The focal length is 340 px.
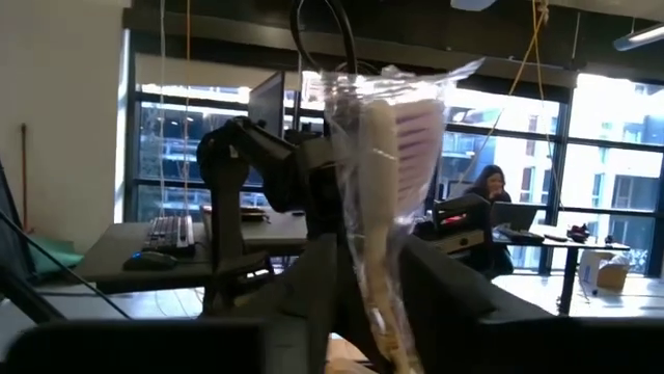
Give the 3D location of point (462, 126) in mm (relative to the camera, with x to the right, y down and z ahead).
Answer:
(1299, -635, 3535)

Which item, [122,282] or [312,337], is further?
[122,282]

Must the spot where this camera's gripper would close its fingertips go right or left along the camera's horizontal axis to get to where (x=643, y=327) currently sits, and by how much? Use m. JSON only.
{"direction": "right", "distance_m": 0.021}

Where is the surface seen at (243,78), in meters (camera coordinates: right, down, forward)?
(-0.956, -1.077, 3.338)

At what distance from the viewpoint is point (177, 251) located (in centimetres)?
99.7

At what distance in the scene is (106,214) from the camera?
10.343ft

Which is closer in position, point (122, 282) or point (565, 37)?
point (122, 282)

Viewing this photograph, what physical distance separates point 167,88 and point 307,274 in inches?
145.34

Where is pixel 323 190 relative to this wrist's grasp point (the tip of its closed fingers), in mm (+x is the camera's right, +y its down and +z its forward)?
(-22, -16, 124)

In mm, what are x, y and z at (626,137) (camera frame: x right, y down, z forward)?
(3297, -560, 3815)

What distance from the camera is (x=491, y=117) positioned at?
357.3 centimetres

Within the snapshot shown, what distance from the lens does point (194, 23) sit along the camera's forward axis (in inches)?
120.02

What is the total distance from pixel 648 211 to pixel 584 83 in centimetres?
181.1

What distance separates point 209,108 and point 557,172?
385.4 cm

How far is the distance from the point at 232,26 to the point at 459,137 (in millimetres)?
2500

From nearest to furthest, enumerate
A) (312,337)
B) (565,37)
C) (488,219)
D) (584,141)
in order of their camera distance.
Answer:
(312,337), (488,219), (565,37), (584,141)

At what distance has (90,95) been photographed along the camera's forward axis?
296.3cm

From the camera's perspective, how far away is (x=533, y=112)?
363.7 cm

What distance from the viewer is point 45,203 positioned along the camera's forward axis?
9.886 ft

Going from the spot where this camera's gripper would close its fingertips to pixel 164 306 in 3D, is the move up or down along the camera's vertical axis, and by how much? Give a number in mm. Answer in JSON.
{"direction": "down", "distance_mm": 842}

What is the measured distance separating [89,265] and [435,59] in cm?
322.2

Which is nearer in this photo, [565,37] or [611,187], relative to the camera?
[565,37]

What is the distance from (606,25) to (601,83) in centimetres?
59.0

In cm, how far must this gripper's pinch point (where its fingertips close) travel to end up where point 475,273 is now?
4.0

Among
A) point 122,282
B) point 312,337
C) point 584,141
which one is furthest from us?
point 584,141

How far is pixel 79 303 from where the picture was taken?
8.293 ft

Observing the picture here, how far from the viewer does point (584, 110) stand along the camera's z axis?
3.691m
